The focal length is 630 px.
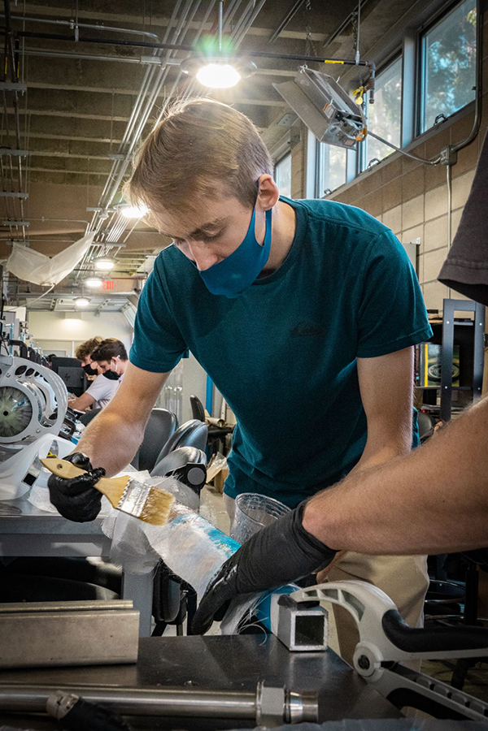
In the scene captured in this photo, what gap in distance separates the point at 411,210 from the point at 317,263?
369cm

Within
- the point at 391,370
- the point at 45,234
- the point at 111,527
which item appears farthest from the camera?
the point at 45,234

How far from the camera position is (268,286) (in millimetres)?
1322

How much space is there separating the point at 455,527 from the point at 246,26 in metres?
4.03

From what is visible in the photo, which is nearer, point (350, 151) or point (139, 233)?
point (350, 151)

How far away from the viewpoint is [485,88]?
3818 millimetres

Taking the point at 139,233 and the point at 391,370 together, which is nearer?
the point at 391,370

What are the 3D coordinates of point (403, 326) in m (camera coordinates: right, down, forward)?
(0.30, -0.07, 1.20)

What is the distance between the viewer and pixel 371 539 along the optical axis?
25.9 inches

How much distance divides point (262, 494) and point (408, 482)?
85 centimetres

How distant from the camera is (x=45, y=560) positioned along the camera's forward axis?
223cm

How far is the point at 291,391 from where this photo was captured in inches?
52.4

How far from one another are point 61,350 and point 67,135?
424 inches

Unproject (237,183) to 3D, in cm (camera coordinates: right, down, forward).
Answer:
(-1, -34, 117)

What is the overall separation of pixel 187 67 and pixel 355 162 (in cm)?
248

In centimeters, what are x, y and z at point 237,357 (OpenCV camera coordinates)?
(-1, -2, 137)

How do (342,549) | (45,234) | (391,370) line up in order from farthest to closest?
(45,234) → (391,370) → (342,549)

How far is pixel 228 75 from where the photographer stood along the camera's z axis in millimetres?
3852

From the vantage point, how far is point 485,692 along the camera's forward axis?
231 centimetres

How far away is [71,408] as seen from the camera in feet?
15.3

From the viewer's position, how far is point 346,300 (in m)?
1.27

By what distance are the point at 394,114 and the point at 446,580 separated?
145 inches

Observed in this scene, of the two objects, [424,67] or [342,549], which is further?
[424,67]
